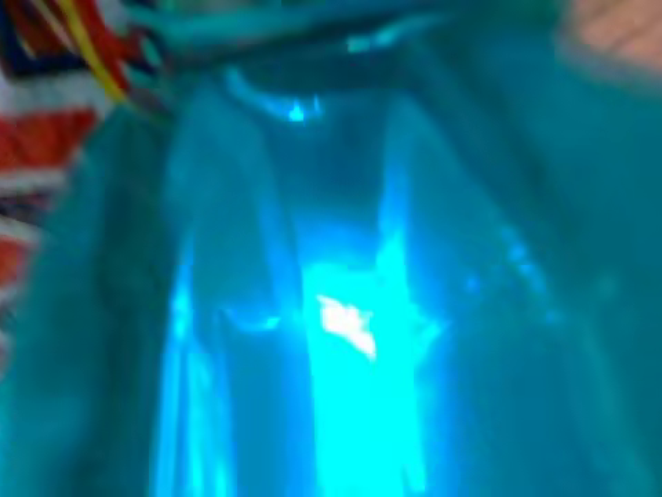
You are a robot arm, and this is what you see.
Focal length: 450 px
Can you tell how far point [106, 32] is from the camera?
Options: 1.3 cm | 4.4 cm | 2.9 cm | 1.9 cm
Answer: 4.4 cm
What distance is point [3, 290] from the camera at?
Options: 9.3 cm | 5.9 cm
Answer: 5.9 cm
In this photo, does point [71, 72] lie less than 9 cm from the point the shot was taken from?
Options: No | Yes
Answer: Yes
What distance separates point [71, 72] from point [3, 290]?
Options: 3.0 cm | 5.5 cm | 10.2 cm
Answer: 3.0 cm
